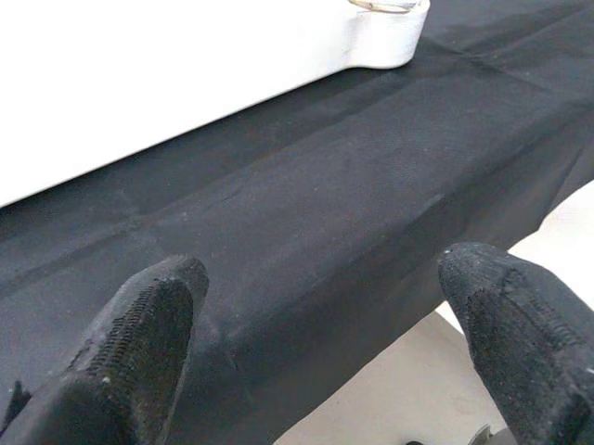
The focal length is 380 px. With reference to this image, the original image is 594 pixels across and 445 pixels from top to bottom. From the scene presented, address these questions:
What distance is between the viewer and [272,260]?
182mm

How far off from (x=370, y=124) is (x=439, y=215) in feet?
0.260

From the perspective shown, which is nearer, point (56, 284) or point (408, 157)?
point (56, 284)

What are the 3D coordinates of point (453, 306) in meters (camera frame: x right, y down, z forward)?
(0.038, 0.021, 0.094)

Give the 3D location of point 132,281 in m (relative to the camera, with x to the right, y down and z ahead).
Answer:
(-0.035, 0.013, 0.079)

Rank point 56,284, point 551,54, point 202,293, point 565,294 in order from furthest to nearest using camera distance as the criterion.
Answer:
point 551,54 → point 56,284 → point 202,293 → point 565,294

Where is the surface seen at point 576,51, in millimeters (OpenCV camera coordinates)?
(241, -149, 328)

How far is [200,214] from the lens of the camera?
0.651 feet

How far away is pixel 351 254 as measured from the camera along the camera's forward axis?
18.7cm

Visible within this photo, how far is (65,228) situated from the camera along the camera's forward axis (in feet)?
0.613

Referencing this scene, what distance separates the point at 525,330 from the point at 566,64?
33.9cm

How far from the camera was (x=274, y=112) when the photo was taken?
10.14 inches

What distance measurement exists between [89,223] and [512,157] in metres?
0.250

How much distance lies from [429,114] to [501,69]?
100mm

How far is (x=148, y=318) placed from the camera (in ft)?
0.232

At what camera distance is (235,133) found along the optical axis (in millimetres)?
241

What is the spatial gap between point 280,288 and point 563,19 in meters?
0.410

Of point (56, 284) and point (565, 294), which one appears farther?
point (56, 284)

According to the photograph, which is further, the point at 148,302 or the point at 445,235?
the point at 445,235

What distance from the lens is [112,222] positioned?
0.191 m

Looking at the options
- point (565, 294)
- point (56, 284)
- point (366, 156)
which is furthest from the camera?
point (366, 156)

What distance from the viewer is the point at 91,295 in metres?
0.163
